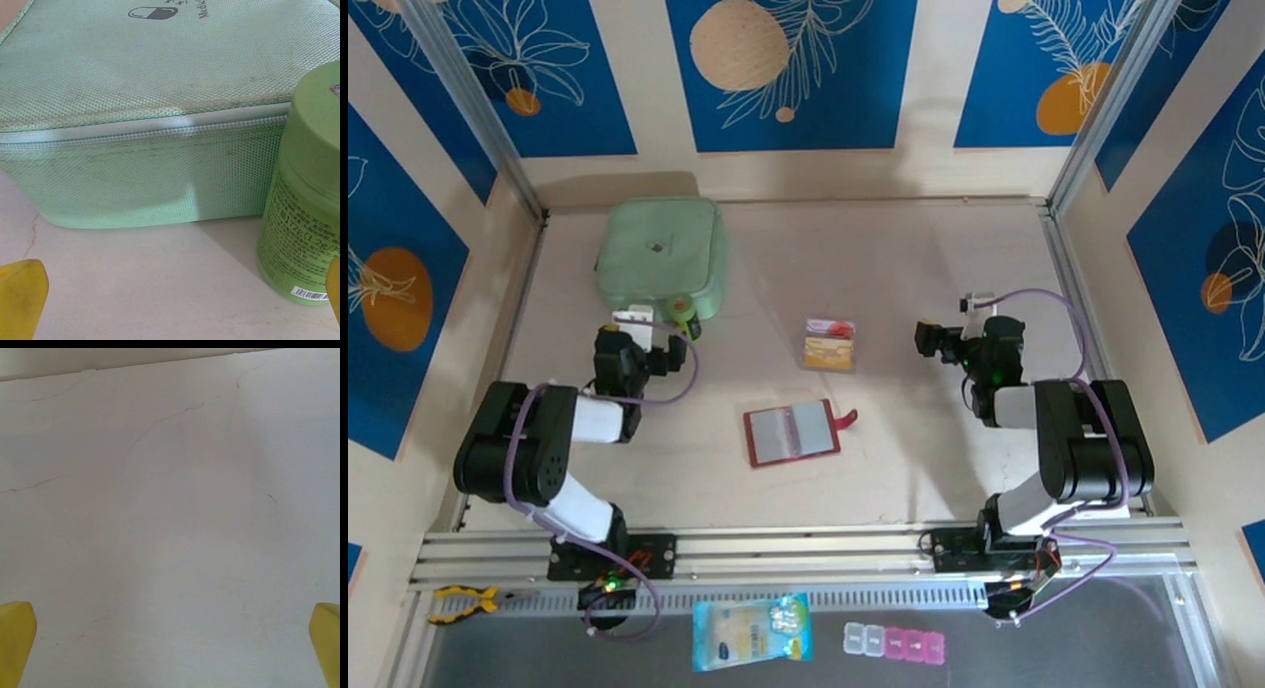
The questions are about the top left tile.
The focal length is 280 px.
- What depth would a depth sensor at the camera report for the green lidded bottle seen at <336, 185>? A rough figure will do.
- About 7 centimeters
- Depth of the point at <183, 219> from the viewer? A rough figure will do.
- About 17 centimeters
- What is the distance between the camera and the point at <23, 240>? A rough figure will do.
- About 19 centimeters
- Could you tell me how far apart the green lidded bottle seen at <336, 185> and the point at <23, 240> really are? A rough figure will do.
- About 19 centimeters
